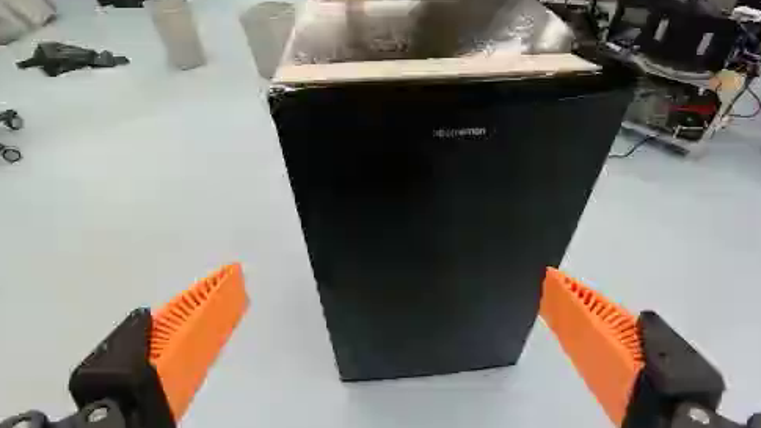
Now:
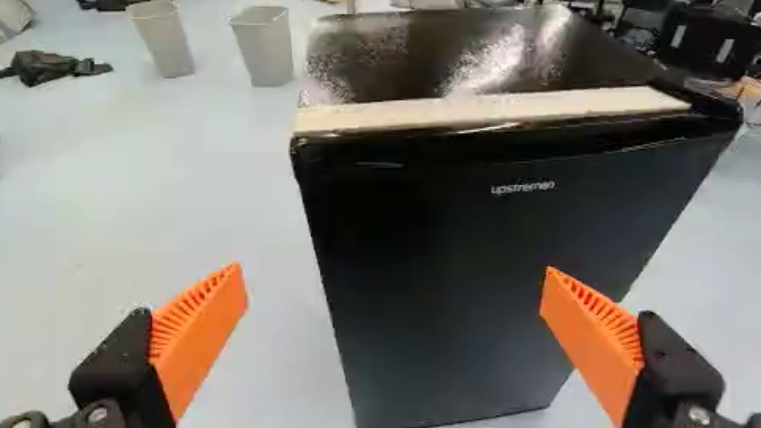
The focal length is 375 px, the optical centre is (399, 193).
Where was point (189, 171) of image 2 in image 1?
[197, 154]
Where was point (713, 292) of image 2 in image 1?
[684, 270]
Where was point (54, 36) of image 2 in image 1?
[73, 30]
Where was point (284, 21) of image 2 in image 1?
[292, 16]
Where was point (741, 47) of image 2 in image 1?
[720, 41]
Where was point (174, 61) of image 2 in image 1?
[186, 54]
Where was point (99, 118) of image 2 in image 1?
[116, 106]
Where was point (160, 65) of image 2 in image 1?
[173, 57]
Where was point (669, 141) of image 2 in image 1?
[583, 97]
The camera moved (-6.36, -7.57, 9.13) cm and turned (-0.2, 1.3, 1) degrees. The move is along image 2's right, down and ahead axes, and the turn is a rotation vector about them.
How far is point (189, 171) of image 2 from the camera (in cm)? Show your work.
Same point in image 1: (197, 154)
Lens distortion: small
Corrected for the turn = (197, 154) rotated by (0.2, -1.3, -1) degrees = (185, 156)
Disparity in y = 156 - 171 = -15 px
Pixels from centre = 156 - 193 = -37 px
Depth = (focal length * move down - pixels from centre * move ahead) / disparity = (375 * (-7.57) - (-37) * 9.13) / (-15) = (-2838.75 - (-337.81)) / (-15) = -2500.94 / (-15) = 166.7 cm
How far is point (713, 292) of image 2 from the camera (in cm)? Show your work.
Same point in image 1: (684, 270)
Lens distortion: small
Corrected for the turn = (684, 270) rotated by (0.2, -1.3, -1) degrees = (672, 263)
Disparity in x = 672 - 713 = -41 px
Pixels from centre = 672 - 399 = 273 px
Depth = (focal length * move right - pixels from centre * move ahead) / disparity = (375 * (-6.36) - 273 * 9.13) / (-41) = (-2385 - 2492.49) / (-41) = -4877.49 / (-41) = 119.0 cm
